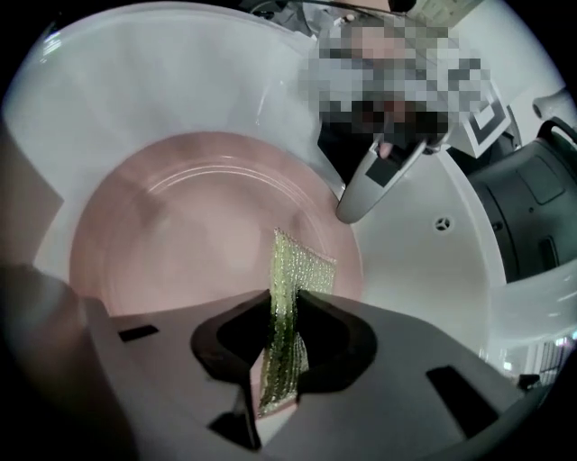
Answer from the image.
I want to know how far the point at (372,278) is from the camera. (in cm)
Looks like 13.6 centimetres.
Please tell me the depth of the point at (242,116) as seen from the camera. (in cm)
The depth is 14.8 centimetres.
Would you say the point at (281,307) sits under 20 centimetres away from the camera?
Yep.
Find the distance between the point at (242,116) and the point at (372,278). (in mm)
Best guess: 261 millimetres.
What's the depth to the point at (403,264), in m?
The point at (403,264) sits about 0.117 metres away.
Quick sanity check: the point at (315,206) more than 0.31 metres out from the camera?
Nope.
